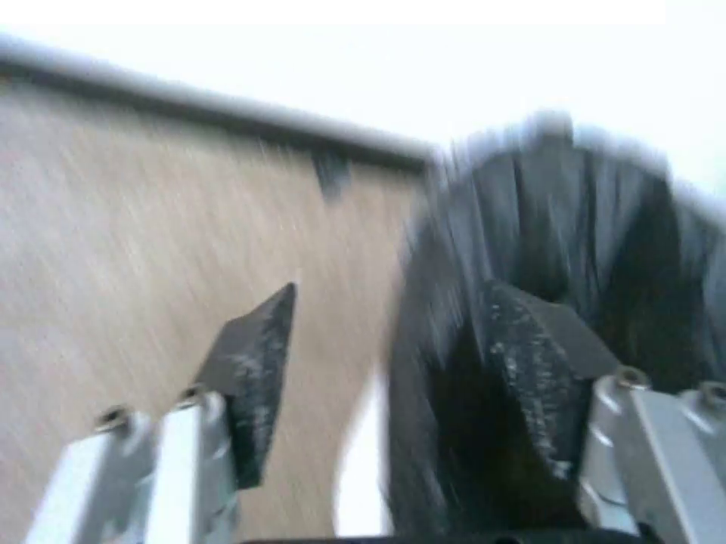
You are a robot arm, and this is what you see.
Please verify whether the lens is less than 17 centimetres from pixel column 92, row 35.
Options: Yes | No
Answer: No
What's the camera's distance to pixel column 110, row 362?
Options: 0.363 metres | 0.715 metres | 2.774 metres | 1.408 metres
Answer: 0.363 metres
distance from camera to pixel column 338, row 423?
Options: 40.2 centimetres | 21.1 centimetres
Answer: 40.2 centimetres
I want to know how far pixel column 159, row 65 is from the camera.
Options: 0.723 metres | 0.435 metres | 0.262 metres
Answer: 0.435 metres
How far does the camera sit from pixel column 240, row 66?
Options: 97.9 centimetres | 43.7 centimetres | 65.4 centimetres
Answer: 43.7 centimetres
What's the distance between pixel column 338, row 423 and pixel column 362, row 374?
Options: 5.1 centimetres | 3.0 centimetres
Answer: 5.1 centimetres
